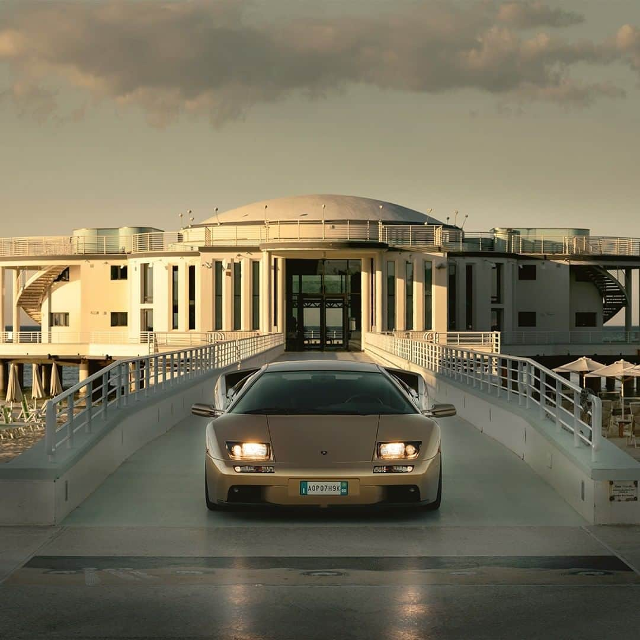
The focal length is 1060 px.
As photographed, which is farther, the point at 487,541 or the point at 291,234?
the point at 291,234

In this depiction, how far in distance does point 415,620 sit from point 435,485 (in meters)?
3.45

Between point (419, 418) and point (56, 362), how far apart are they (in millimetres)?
70553

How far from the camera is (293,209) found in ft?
262

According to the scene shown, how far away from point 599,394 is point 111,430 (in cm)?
5565

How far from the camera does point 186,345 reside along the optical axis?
6544cm

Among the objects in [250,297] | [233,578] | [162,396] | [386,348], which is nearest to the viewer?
[233,578]

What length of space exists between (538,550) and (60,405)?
64.5 metres

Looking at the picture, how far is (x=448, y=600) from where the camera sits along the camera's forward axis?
7.33 m

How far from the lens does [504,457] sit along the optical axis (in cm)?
1477

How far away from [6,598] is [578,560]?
174 inches

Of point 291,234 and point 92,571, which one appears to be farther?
point 291,234

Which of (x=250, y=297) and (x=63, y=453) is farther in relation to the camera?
(x=250, y=297)

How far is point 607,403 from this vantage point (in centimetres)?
3641

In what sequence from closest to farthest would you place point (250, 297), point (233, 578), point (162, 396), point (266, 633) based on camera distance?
point (266, 633)
point (233, 578)
point (162, 396)
point (250, 297)

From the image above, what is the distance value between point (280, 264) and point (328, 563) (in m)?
57.7

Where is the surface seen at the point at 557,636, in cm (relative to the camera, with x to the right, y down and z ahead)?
(146, 194, 650)

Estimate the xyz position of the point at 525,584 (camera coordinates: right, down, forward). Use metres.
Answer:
(1.51, 1.94, 7.77)

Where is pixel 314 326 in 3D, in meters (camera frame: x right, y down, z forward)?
(-0.36, 0.39, 67.38)

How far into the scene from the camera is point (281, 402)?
36.3ft

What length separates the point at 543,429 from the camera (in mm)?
13102

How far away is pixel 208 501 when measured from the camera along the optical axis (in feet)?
33.8

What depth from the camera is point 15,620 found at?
682cm
